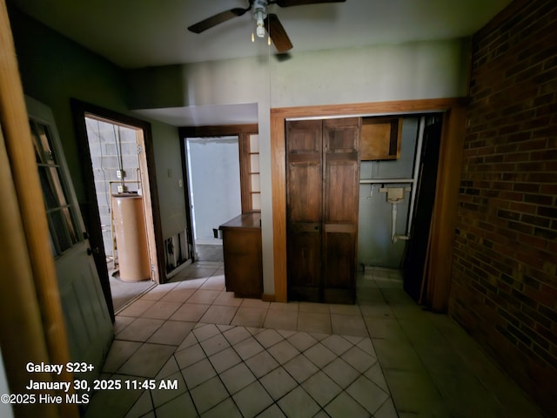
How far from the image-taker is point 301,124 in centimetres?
215

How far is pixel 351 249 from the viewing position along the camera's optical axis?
227 centimetres

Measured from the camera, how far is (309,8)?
1.55 metres

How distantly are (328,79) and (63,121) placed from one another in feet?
7.52

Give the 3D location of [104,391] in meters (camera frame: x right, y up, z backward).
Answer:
(-1.16, -1.22, -1.46)

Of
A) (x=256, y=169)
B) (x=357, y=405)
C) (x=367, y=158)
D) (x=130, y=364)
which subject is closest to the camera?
(x=357, y=405)

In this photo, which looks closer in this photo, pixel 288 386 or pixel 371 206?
pixel 288 386

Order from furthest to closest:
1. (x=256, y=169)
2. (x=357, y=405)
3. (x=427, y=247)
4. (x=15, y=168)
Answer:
(x=256, y=169), (x=427, y=247), (x=357, y=405), (x=15, y=168)

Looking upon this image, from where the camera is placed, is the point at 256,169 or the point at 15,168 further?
the point at 256,169

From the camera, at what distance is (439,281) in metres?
2.16

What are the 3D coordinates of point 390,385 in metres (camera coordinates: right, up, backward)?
(0.75, -1.18, -1.46)

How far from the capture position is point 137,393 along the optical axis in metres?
1.44

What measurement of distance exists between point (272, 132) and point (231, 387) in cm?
209

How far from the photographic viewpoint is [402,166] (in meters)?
2.72

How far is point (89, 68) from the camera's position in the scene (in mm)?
1972

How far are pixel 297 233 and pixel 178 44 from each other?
2.08 meters

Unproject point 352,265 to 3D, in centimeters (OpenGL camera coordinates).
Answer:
(78, -59, -229)

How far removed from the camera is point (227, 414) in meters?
1.30

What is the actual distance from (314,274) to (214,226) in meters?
2.77

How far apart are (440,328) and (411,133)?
6.97 feet

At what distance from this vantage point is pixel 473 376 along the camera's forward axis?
59.5 inches

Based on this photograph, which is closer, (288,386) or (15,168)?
(15,168)

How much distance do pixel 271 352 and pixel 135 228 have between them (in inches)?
89.5
